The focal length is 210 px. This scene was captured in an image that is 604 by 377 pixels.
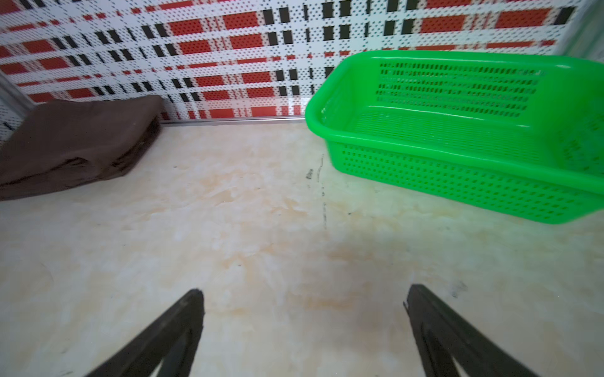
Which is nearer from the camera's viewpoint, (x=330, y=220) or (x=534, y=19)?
(x=330, y=220)

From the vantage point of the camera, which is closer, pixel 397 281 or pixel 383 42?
pixel 397 281

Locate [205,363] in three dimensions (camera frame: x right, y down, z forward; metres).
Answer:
(-0.095, 0.162, 0.205)

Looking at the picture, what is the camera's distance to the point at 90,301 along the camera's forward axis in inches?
10.20

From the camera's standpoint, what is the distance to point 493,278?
22.8cm

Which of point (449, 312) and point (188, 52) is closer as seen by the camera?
point (449, 312)

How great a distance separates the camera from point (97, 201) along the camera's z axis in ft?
1.253

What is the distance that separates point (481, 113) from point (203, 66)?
0.575 metres

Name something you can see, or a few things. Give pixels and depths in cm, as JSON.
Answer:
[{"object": "trousers", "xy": [75, 140], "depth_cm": 43.9}, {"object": "green plastic basket", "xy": [458, 176], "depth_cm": 24.5}]

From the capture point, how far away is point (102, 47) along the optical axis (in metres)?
0.465

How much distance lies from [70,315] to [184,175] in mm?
229

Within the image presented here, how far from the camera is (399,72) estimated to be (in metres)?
0.408

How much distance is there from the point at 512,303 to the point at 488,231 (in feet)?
0.262

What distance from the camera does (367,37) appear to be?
1.304 feet

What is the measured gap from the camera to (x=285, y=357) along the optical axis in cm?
20.2

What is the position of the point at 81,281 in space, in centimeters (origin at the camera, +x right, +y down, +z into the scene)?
(-29.2, 11.8, 27.8)

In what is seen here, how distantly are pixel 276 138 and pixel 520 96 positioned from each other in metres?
0.432

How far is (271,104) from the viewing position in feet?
1.710
